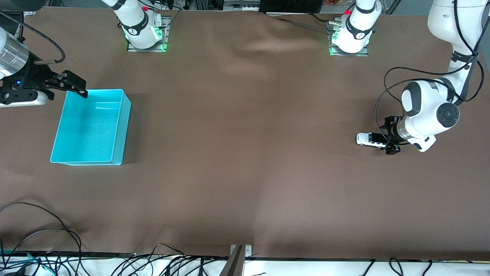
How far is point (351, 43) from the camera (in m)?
1.20
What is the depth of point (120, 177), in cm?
104.7
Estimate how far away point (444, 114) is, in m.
0.70
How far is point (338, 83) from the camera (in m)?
1.19
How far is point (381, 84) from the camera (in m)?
1.19
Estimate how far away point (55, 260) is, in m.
0.95
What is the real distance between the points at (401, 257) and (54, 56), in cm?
179.6
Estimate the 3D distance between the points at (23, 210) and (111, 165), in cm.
37.8
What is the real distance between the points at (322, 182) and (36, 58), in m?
0.99
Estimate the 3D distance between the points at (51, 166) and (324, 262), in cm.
118.7
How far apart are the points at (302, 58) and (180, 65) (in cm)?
60.1
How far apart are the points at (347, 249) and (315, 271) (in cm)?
15.1
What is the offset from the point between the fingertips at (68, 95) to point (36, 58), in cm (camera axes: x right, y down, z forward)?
3.1, -5.5, -14.2
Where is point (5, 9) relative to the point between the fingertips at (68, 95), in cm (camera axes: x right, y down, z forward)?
5.2, -11.4, -23.4
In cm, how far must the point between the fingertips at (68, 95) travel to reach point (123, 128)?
41.5
